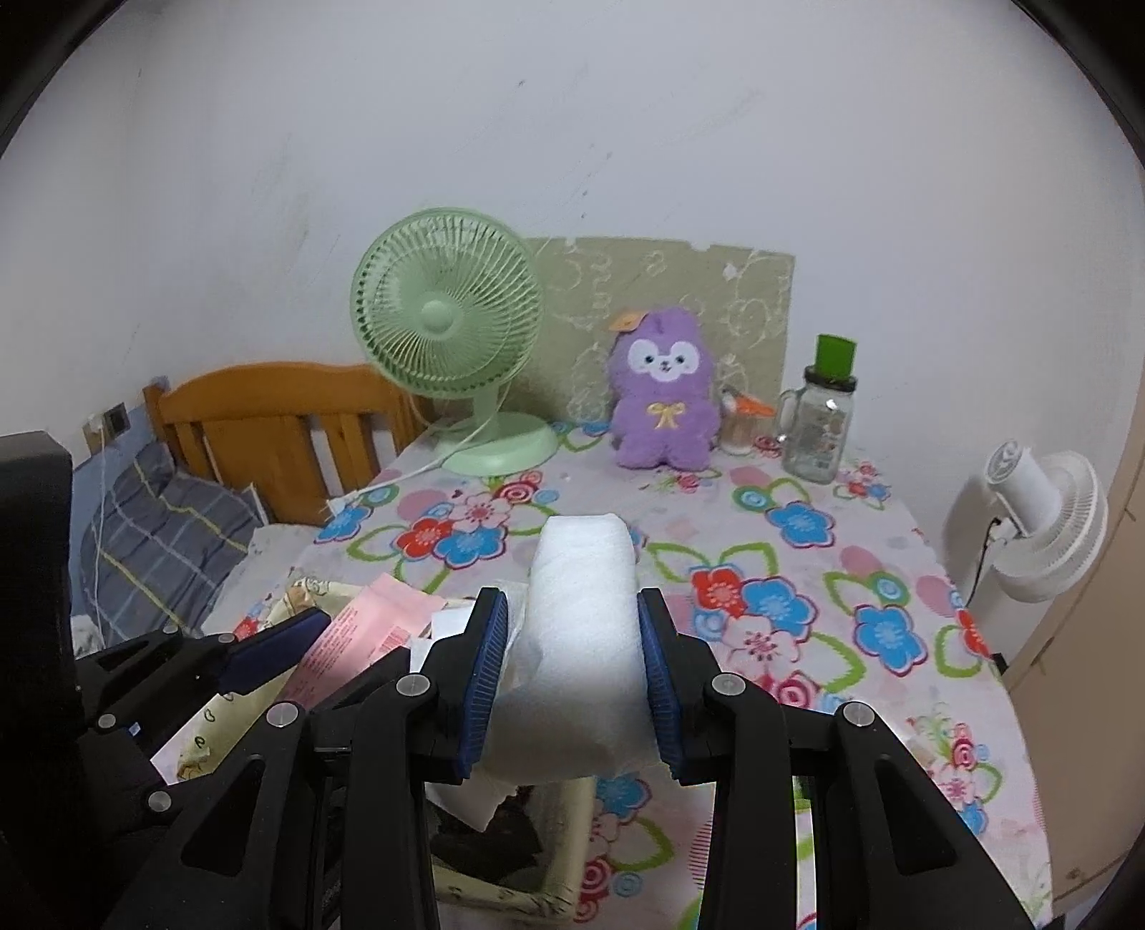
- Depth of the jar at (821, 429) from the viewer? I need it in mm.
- 482 millimeters.
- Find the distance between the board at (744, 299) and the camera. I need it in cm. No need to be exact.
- 55 centimeters.
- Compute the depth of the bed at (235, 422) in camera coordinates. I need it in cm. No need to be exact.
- 78 centimeters.
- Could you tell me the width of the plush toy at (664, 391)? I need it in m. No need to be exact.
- 0.13 meters.
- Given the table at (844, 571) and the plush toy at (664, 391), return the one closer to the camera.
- The table.
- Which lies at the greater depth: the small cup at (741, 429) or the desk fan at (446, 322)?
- The small cup.
